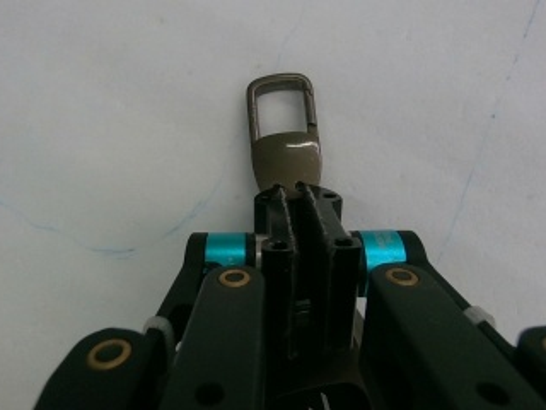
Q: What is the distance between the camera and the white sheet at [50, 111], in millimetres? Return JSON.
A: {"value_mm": 123}
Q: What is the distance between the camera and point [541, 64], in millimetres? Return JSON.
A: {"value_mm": 127}
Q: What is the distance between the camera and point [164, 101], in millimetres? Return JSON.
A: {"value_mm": 124}
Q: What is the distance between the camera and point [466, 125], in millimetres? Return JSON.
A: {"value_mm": 123}
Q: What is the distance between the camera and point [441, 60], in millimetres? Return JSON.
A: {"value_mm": 127}
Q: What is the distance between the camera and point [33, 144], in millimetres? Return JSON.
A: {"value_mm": 121}
